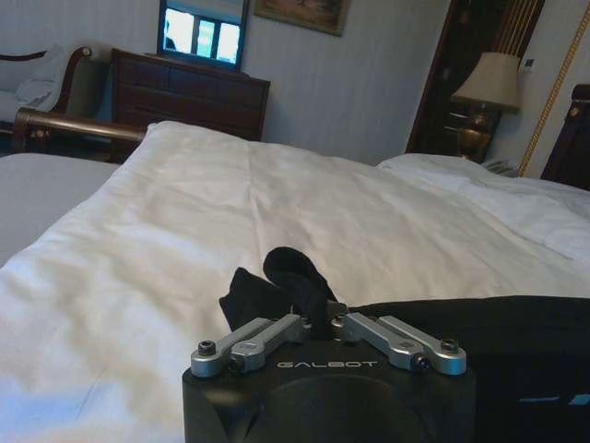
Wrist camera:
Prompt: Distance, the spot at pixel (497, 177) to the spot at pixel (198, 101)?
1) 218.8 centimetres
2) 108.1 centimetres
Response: 1) 218.8 centimetres

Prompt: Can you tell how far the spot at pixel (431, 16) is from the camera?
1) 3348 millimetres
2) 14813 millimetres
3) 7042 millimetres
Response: 1) 3348 millimetres

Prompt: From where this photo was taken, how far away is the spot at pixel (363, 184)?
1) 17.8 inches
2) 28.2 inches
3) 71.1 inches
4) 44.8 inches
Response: 4) 44.8 inches

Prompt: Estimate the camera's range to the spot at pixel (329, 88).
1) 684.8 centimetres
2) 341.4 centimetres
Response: 2) 341.4 centimetres

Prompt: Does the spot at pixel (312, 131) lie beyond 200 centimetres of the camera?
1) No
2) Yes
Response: 2) Yes

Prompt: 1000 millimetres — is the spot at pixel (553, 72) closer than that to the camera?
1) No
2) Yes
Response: 1) No

